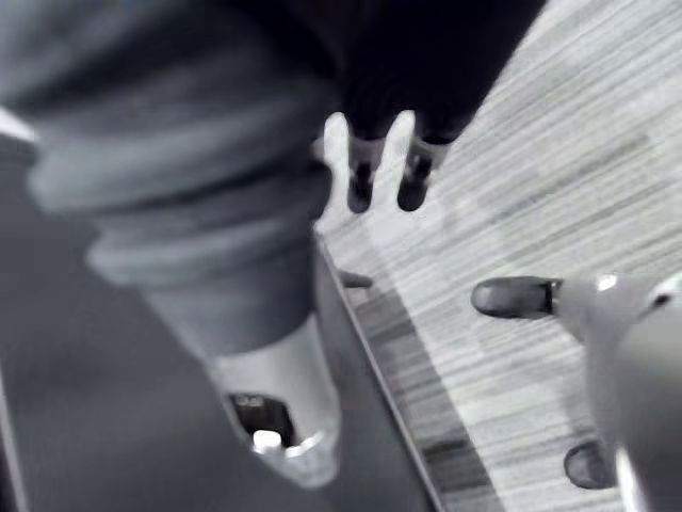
What's the depth of the spot at (658,435) in this frame? No need to be exact. Answer: 105 mm
Please tell me the depth of the spot at (653,77) as seen from the camera. No need to be exact. Answer: 495 mm
Can you tell me which is farther away, the spot at (228,303) or the spot at (541,150)? Answer: The spot at (541,150)
From this vantage point, how far off is the spot at (330,177)? No need to be exact. Answer: 72 mm
Estimate, in the real 3D scene, the distance from the spot at (653,77) to the spot at (228,303). No need to be exact. Answer: 730 mm
distance from camera to the spot at (548,120)? No need to be exact. Answer: 559 mm
Camera-to-spot at (308,97) range? No need to be exact. Answer: 54 mm
Measure how far the spot at (308,97) and the spot at (548,120) are from each other. No need to be exact. Answer: 662 mm
